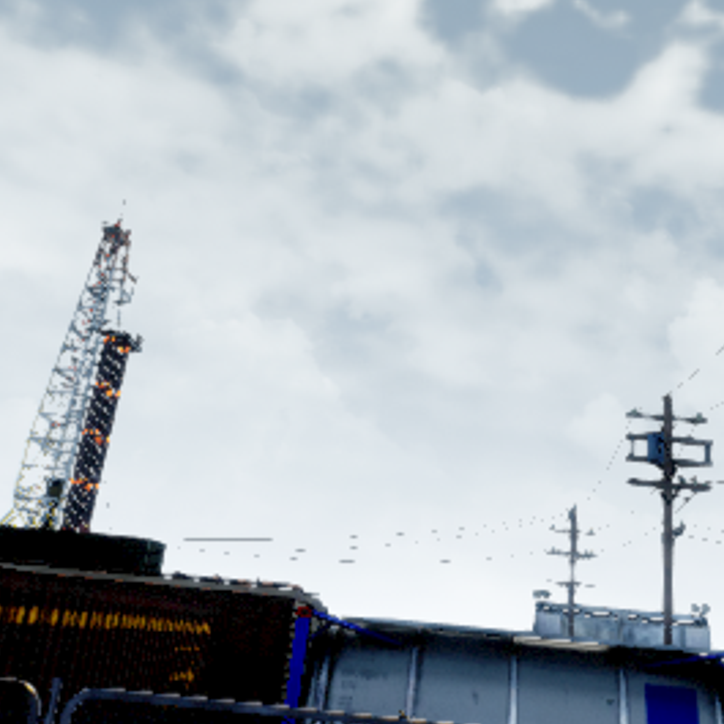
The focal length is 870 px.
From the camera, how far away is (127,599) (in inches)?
523

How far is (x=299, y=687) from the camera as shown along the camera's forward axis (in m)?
13.3

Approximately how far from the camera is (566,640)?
14.1 metres

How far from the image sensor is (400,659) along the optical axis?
1352 cm

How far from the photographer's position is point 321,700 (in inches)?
523

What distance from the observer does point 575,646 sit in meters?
13.8

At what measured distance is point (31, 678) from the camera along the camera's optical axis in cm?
1057

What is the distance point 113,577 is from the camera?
964 inches

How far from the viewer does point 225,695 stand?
2292 centimetres

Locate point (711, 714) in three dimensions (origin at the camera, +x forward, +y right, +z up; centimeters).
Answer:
(1274, 522, -515)

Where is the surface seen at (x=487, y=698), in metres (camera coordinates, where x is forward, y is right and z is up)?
(13.10, 1.95, -4.93)

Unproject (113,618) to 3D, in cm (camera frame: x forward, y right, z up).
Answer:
(1290, -341, -357)
